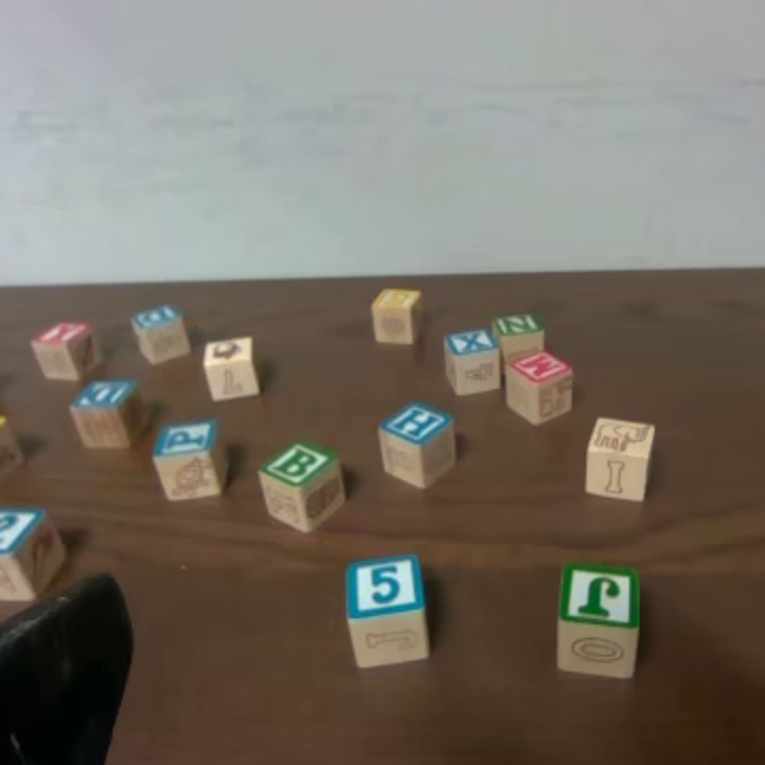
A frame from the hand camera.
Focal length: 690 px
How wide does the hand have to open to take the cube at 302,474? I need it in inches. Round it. 2
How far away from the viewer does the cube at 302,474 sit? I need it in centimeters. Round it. 34
